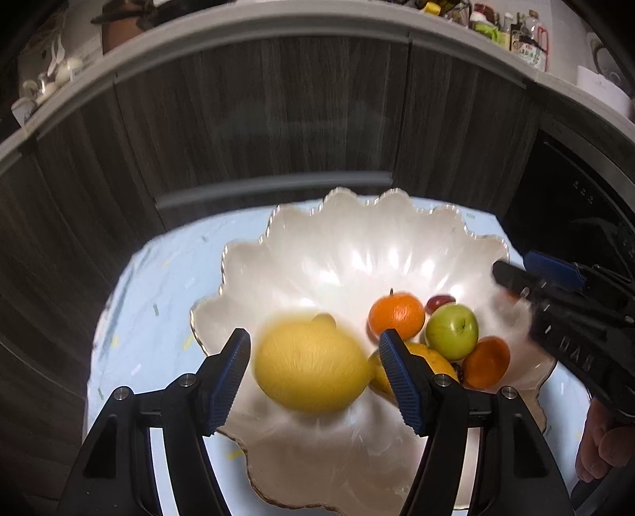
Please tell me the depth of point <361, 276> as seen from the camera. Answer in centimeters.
24.7 cm.
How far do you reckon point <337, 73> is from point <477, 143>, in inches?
15.0 in.
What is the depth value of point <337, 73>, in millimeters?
338 mm.
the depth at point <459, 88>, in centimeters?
34.2 cm.
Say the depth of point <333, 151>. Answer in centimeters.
46.7 cm.
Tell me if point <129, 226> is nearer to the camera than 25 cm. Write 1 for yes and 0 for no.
0
